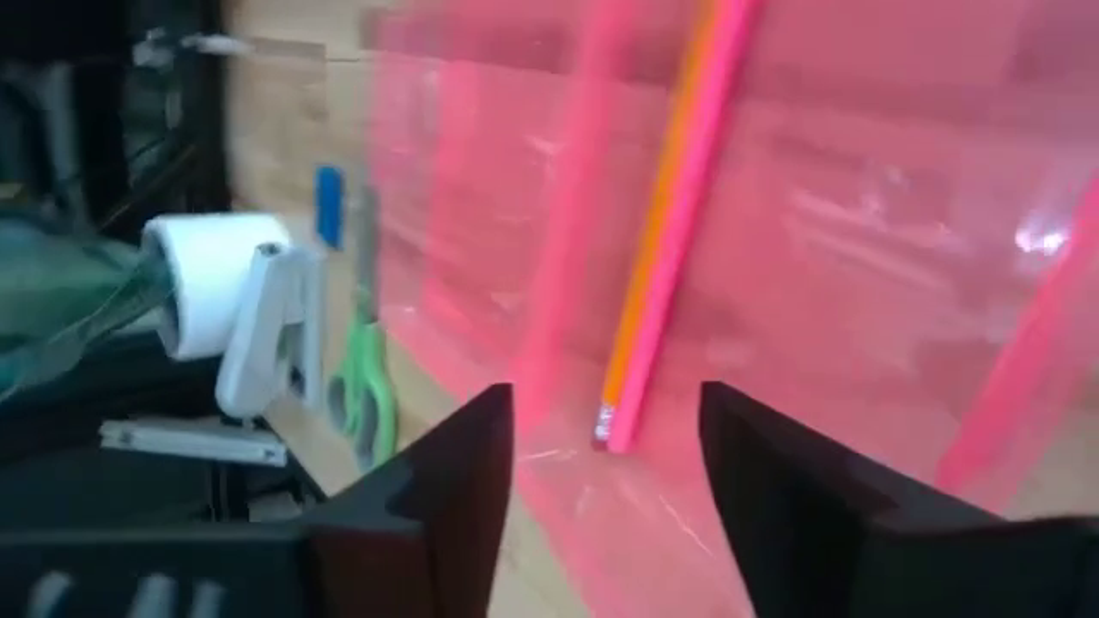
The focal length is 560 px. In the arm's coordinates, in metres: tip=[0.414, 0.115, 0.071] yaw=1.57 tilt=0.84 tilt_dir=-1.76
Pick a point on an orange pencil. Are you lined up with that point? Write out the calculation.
Orange pencil: at (648, 258)
Going straight down, the gripper lands at: (776, 340)
Error right in the picture ≈ -0.041 m
Error up in the picture ≈ 0.019 m
Picture right, in the arm's axes = (cos(yaw), sin(yaw)) = (cos(1.57), sin(1.57)) = (0.001, 1.000)
Picture up, in the arm's axes = (-sin(yaw), cos(yaw)) = (-1.000, 0.001)
Move = error right * picture right + error up * picture up = -0.041 * (0.001, 1.000) + 0.019 * (-1.000, 0.001) = (-0.019, -0.041) m
Goal = tip + move = (0.414, 0.115) + (-0.019, -0.041) = (0.395, 0.074) m
Length of the move = sqrt((-0.019)^2 + (-0.041)^2) = 0.045 m
Lined up (within 0.02 m)? 0.045 >= 0.02, so no
